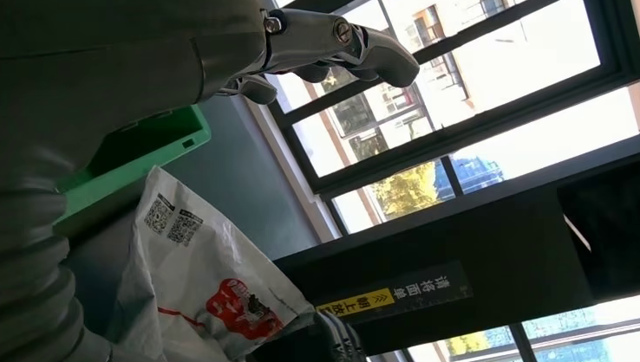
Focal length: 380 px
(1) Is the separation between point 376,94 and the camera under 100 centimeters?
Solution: No.
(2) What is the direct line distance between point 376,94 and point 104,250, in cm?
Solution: 278.6 centimeters.
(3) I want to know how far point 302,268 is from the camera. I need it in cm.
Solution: 42.4 centimeters.
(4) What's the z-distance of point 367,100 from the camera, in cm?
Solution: 297.1 centimeters.
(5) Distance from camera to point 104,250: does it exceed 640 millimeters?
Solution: No.
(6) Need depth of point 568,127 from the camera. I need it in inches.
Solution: 112.6 inches.
